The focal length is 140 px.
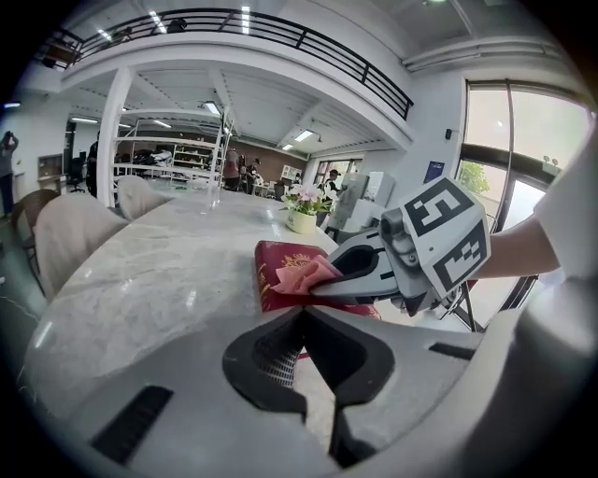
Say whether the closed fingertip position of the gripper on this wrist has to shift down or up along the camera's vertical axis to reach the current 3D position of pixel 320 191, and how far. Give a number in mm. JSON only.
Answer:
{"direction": "up", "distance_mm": 214}

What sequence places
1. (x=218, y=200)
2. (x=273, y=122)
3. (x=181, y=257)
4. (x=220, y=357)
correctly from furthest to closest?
(x=273, y=122) > (x=218, y=200) > (x=181, y=257) > (x=220, y=357)

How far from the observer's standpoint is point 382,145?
9.027 ft

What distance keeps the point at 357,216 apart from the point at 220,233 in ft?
9.845

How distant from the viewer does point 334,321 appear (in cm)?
7.8

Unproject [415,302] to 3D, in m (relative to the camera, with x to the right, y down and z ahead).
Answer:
(0.109, 0.062, 0.104)

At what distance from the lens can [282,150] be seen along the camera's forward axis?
5124 mm

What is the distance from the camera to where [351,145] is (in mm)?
3707

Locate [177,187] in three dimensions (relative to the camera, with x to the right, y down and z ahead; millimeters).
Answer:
(-2228, -915, 1998)

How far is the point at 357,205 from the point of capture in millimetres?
2973

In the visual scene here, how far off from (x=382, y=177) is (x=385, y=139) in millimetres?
805

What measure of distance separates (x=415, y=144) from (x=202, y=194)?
3643 millimetres

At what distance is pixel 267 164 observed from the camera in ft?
17.035

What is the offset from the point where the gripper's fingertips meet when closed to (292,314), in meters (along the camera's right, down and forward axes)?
(-0.013, 0.002, -0.016)

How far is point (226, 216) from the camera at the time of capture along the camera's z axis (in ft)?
1.592

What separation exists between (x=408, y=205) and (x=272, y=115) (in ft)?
14.921

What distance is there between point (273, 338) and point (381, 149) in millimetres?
4148

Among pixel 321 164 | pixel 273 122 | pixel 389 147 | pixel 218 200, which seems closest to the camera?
pixel 218 200

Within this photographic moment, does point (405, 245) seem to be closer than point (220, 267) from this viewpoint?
Yes

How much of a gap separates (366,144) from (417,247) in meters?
4.359

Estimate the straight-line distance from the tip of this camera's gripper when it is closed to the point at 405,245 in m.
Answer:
0.104

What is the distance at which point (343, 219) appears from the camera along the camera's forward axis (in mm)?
3397

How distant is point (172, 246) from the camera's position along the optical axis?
0.781 feet

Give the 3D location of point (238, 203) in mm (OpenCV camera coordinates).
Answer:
(-317, -174, 685)

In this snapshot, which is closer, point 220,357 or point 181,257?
point 220,357

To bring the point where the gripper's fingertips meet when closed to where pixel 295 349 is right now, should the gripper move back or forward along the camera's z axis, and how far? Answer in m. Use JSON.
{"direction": "back", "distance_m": 0.021}

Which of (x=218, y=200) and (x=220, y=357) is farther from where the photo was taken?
(x=218, y=200)
